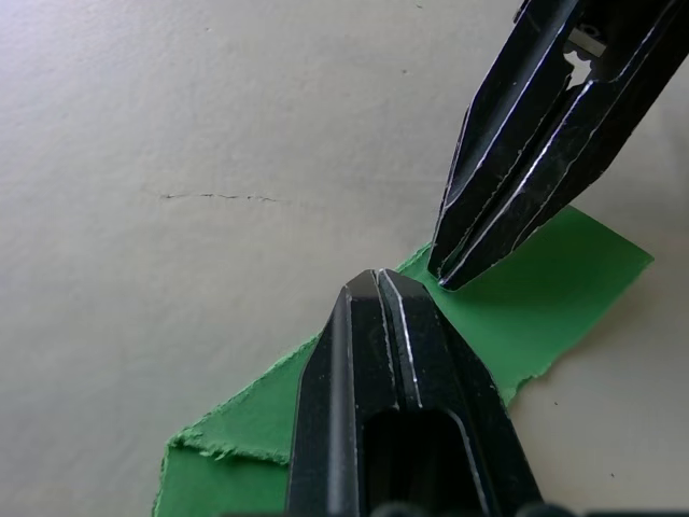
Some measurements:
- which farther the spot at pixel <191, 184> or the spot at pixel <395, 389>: The spot at pixel <191, 184>.
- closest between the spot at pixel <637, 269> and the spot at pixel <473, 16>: The spot at pixel <637, 269>.
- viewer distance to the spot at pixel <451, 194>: 0.103m.
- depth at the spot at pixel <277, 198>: 0.119m.
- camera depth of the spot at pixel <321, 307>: 0.104m.
